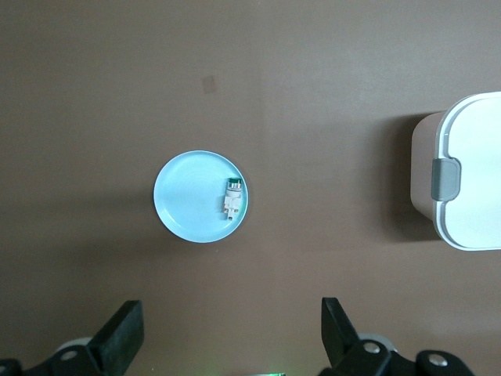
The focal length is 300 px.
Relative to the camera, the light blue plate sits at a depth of 0.603 meters.
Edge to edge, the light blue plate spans 0.186 meters.
